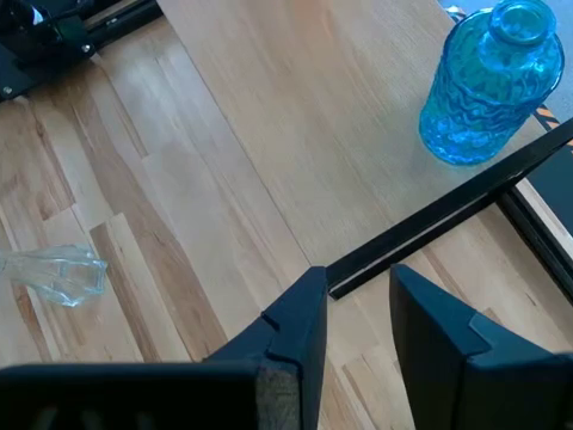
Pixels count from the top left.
Pointing the fingers straight at the blue vase located at (x=500, y=66) calls for a shift of 0.078m right and 0.058m up.
Along the gripper's pointing direction, the blue vase located at (x=500, y=66) lies ahead of the fingertips by 0.109m.
